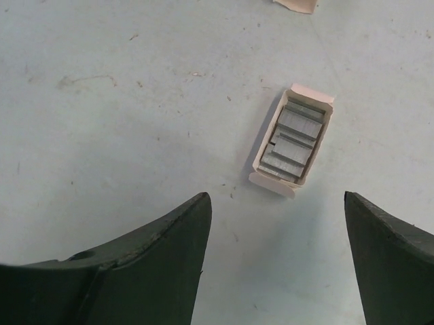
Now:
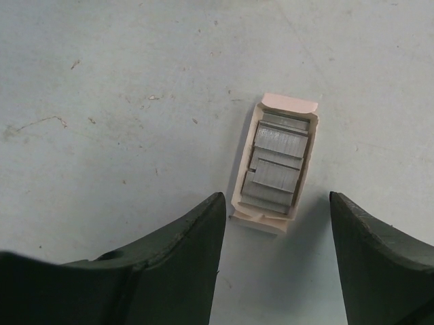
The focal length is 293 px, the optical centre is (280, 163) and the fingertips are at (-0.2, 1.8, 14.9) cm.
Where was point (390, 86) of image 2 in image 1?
[391, 97]
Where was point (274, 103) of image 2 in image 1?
[300, 91]
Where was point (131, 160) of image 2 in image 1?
[168, 121]
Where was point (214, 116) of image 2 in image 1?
[246, 97]
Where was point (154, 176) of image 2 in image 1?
[186, 137]
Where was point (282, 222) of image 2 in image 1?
[292, 188]
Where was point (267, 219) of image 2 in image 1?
[279, 183]
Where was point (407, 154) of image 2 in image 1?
[399, 152]
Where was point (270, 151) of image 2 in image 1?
[290, 130]
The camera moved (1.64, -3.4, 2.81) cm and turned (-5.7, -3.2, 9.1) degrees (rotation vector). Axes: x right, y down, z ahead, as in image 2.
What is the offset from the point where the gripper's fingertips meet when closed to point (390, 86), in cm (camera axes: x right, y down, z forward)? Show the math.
Match in image 1: (391, 97)
Lens distortion: small
Corrected for the turn = (391, 97) rotated by (5.7, 3.2, -9.1) degrees = (399, 45)
Shift in y = 45 - 86 = -41 px
Pixels from centre = 45 - 163 = -118 px
Depth = (focal length × move down - pixels from centre × move ahead) / shift = (293 × (-3.4) - (-118) × 2.81) / (-41) = (-996.2 - (-331.58)) / (-41) = -664.62 / (-41) = 16.2 cm
Right of the camera = (x - centre x) × depth / focal length = (390 - 280) × 16.2 / 293 = 6.1 cm
Down from the camera = (y - centre y) × depth / focal length = (86 - 163) × 16.2 / 293 = -4.3 cm
From the fingertips = (right, down, depth) - fingertips = (6.1, -4.3, 16.2) - (-0.2, 1.8, 14.9) = (6.3, -6.1, 1.3) cm
Would closing now pinch that exact spot? no
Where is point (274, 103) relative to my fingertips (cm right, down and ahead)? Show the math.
Match in image 1: (300, 91)
Lens distortion: small
Corrected for the turn = (300, 91) rotated by (5.7, 3.2, -9.1) degrees = (303, 55)
Shift in y = 55 - 103 = -48 px
Pixels from centre = 55 - 163 = -108 px
Depth = (focal length × move down - pixels from centre × move ahead) / shift = (293 × (-3.4) - (-108) × 2.81) / (-48) = (-996.2 - (-303.48)) / (-48) = -692.72 / (-48) = 14.4 cm
Right of the camera = (x - centre x) × depth / focal length = (274 - 280) × 14.4 / 293 = -0.3 cm
Down from the camera = (y - centre y) × depth / focal length = (103 - 163) × 14.4 / 293 = -2.9 cm
From the fingertips = (right, down, depth) - fingertips = (-0.3, -2.9, 14.4) - (-0.2, 1.8, 14.9) = (-0.1, -4.7, -0.5) cm
Would closing now pinch that exact spot? no
